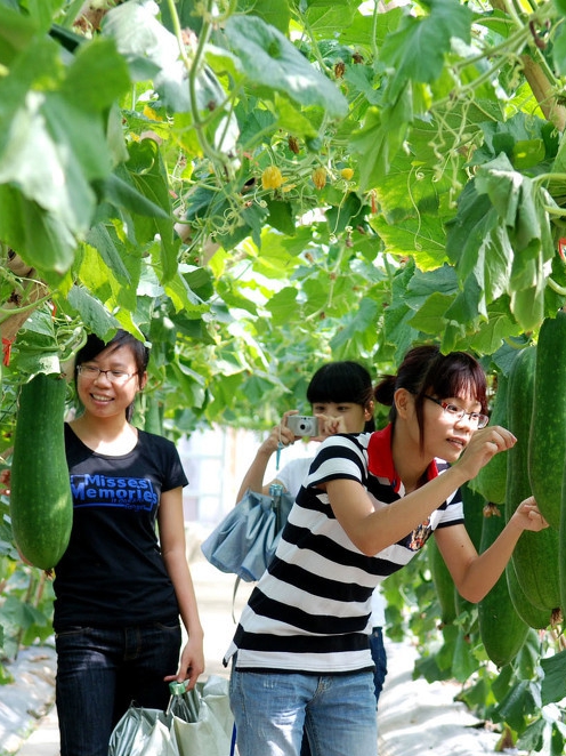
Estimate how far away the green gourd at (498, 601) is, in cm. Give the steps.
Endpoints: (484, 520), (513, 657)
True size ≈ 30.4 cm
Size in the image = √((513 - 484)² + (657 - 520)²) = 140 px
Focal length ≈ 1290 px
Distance = focal length · true size / size in the image = 1290 · 30.4 / 140 = 280.1 cm
